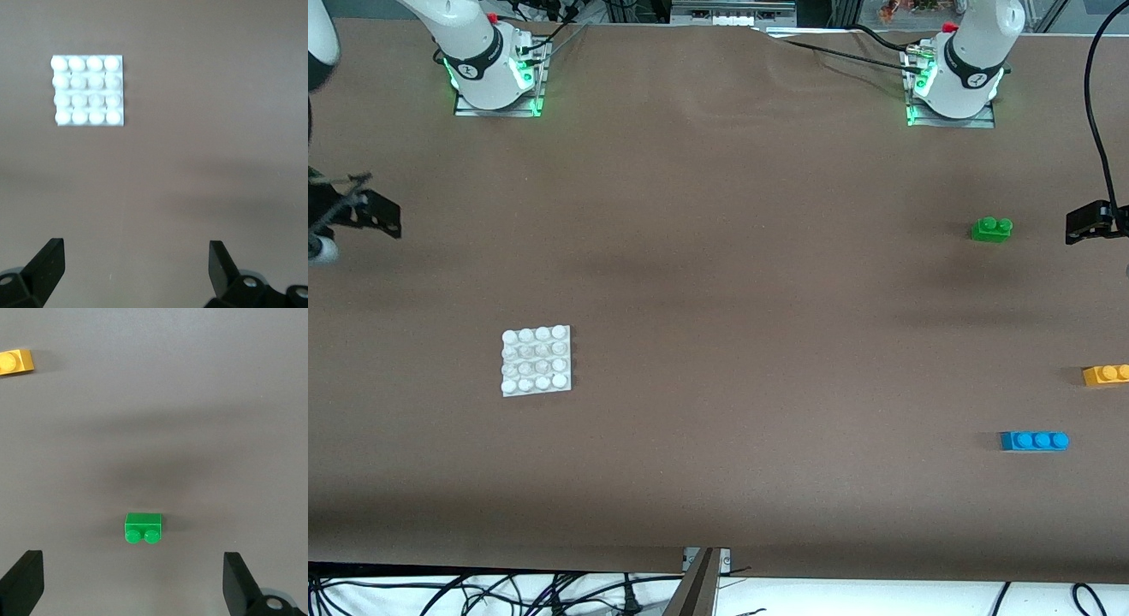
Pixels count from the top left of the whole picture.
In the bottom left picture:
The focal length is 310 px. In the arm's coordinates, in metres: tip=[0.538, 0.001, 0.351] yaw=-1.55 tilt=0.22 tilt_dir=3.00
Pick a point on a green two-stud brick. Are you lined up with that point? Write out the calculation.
Green two-stud brick: at (144, 527)
Going straight down, the gripper lands at: (154, 415)
Gap right in the picture ≈ -0.020 m
Gap up in the picture ≈ -0.184 m
Picture right, in the arm's axes = (cos(yaw), sin(yaw)) = (cos(-1.55), sin(-1.55)) = (0.021, -1.000)
Picture up, in the arm's axes = (-sin(yaw), cos(yaw)) = (1.000, 0.021)
Move = gap right · picture right + gap up · picture up = -0.020 · (0.021, -1.000) + (-0.184) · (1.000, 0.021) = (-0.184, 0.016) m
Goal = tip + move = (0.538, 0.001) + (-0.184, 0.016) = (0.354, 0.017) m
Length of the move = √((-0.184)² + 0.016²) = 0.185 m
Lined up (within 0.02 m)? 0.185 ≥ 0.02, so no
